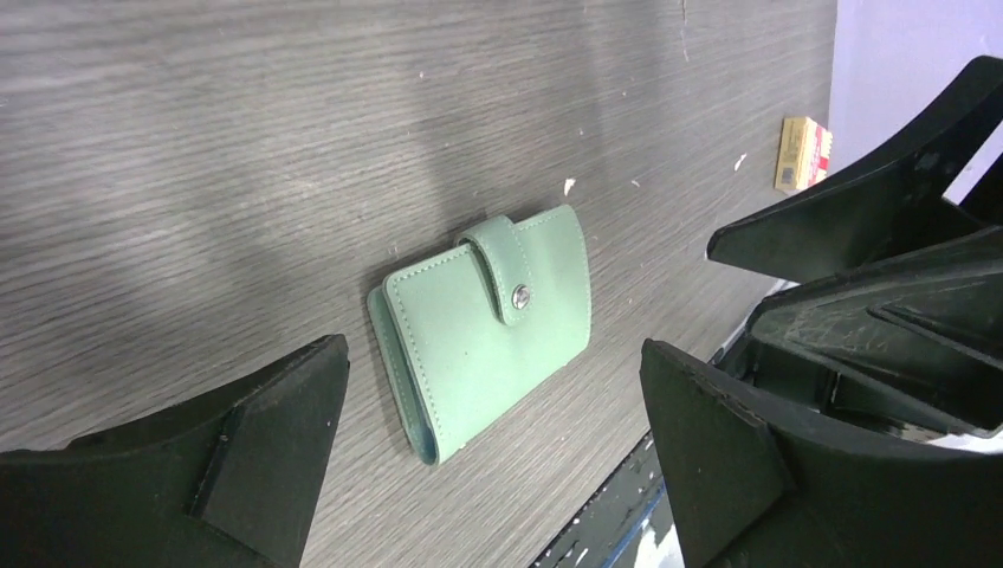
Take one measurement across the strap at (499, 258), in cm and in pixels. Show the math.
Actual span ≈ 4.1 cm
Edge pixels: (479, 223), (528, 310)
Span in pixels = √((528 − 479)² + (310 − 223)²) = 100 px
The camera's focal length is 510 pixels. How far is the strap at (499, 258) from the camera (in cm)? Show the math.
Depth = focal length × actual span / span in pixels = 510 × 4.1 / 100 = 20.9 cm
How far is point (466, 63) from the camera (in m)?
0.195
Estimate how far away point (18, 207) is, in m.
0.111
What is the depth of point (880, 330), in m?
0.163
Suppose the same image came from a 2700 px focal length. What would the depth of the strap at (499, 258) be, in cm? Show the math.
Depth = focal length × actual span / span in pixels = 2700 × 4.1 / 100 = 110.7 cm
